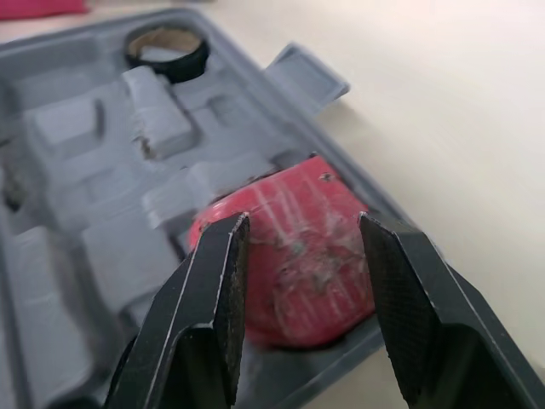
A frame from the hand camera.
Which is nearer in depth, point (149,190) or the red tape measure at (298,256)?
red tape measure at (298,256)
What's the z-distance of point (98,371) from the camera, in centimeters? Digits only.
8.8
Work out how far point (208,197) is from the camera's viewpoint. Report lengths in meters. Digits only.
0.124
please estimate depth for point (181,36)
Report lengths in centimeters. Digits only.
18.4
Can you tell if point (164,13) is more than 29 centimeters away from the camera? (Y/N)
N.
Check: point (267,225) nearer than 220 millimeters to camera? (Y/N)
Y.
